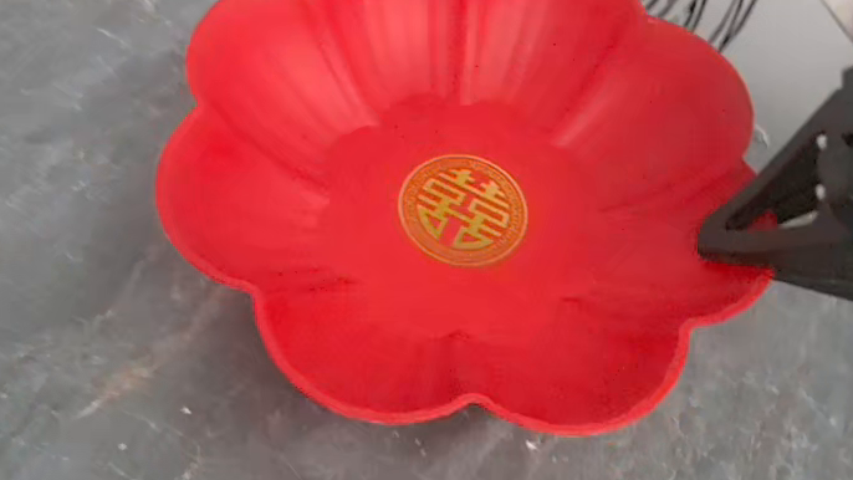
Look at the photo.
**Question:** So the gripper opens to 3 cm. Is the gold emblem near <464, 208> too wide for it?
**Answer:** Yes.

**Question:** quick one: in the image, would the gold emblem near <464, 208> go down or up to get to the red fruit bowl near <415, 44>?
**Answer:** Up.

